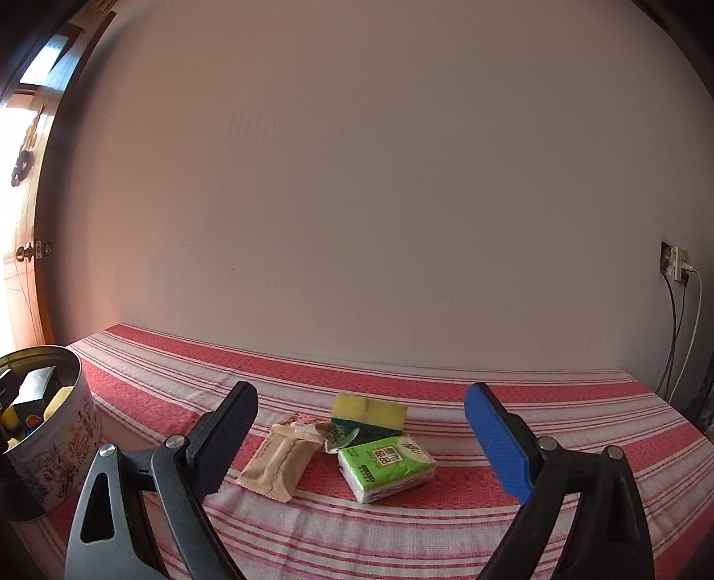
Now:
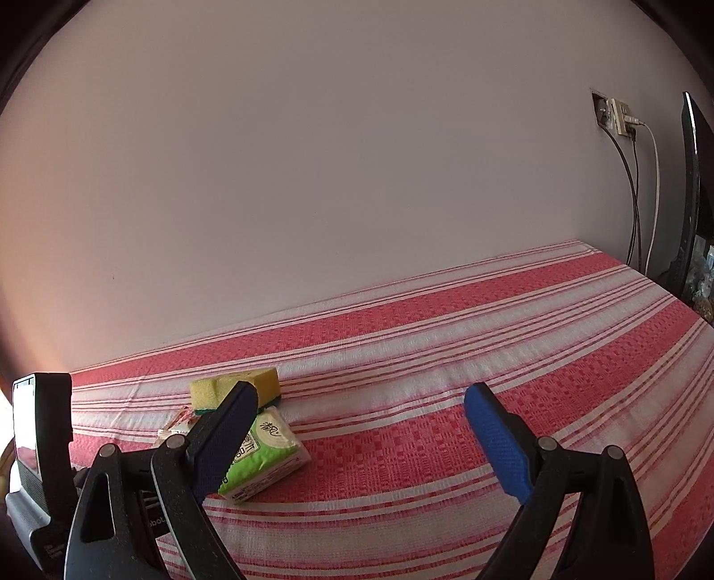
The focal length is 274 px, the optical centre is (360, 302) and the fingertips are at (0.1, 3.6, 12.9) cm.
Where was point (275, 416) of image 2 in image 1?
[416, 439]
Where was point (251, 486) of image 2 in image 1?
[387, 490]
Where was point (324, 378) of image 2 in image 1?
[434, 425]
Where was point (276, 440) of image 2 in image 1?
[418, 456]
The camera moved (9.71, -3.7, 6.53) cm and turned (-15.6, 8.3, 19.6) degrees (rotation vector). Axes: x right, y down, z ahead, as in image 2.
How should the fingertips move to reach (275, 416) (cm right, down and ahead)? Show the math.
In image 1: (416, 439)
Lens distortion: too large to triangulate
Depth ≈ 16.3 cm
Right of the camera ≈ -5.6 cm
Down from the camera ≈ 7.5 cm
From the fingertips = (right, down, depth) - fingertips = (-5.6, 7.5, 16.3) - (0.1, 3.6, 12.9) = (-5.7, 3.9, 3.4) cm
If I closed now, would that point be between the fingertips? no
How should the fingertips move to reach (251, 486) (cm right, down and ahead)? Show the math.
In image 1: (387, 490)
Lens distortion: too large to triangulate
Depth ≈ 13.1 cm
Right of the camera ≈ -6.7 cm
Down from the camera ≈ 11.4 cm
From the fingertips = (right, down, depth) - fingertips = (-6.7, 11.4, 13.1) - (0.1, 3.6, 12.9) = (-6.8, 7.8, 0.2) cm
If I closed now, would that point be between the fingertips? no
